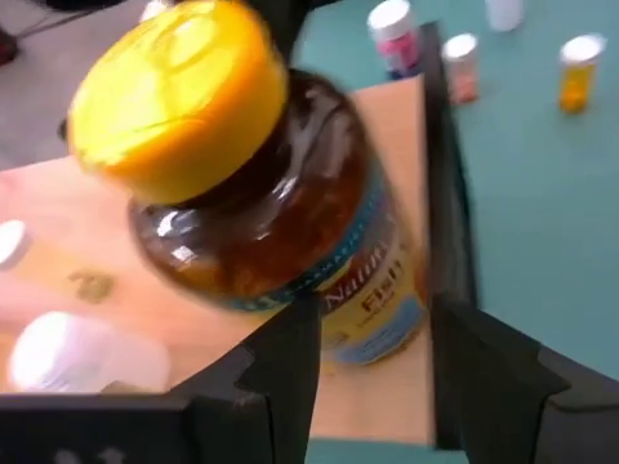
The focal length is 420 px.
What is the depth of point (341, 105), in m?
0.101
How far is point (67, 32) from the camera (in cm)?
294.9
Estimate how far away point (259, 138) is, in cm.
8.2
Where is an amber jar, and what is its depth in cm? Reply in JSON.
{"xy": [265, 221], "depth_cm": 9.1}
